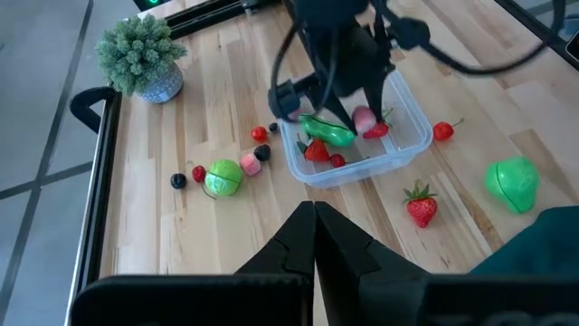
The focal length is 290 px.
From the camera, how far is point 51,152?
2.045m

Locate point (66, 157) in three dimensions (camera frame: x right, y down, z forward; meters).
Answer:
(-1.544, -0.060, 1.984)

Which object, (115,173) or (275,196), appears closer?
(275,196)

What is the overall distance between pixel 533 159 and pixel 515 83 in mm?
124

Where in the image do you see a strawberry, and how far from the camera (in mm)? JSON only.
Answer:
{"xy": [316, 150], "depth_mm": 415}

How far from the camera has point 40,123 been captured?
2255 mm

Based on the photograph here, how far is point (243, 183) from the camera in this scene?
430 millimetres

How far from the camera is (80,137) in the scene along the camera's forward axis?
2.061 m

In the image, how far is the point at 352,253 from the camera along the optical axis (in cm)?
6.6

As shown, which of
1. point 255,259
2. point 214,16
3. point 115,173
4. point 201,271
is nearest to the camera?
point 255,259

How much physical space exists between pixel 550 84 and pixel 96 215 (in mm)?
683

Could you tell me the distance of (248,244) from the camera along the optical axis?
38.1 centimetres

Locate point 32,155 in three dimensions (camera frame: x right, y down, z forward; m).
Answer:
(-1.868, -0.076, 2.081)

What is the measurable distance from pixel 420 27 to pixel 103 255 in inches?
19.41

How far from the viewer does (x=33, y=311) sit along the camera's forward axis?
4.729 ft

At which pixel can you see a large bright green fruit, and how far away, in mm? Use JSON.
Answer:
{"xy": [512, 181], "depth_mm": 301}

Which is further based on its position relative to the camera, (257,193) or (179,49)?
(179,49)

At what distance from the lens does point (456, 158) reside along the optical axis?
1.216 feet

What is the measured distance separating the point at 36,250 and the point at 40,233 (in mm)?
108
